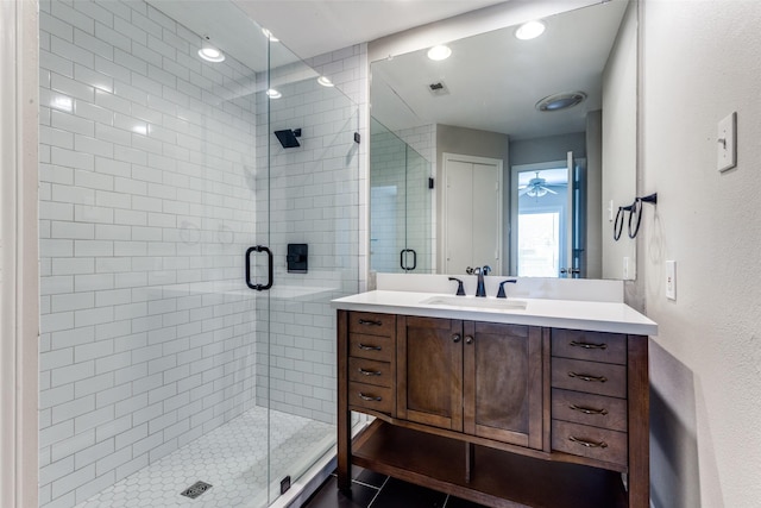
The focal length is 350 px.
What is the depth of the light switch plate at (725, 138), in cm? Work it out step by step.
Opposite edges: (726, 115), (726, 171)
Actual size ≈ 13.6 cm
Apparent size = 171 - 115 = 56 px
Depth = focal length * actual size / apparent size = 350 * 13.6 / 56 = 85.0 cm
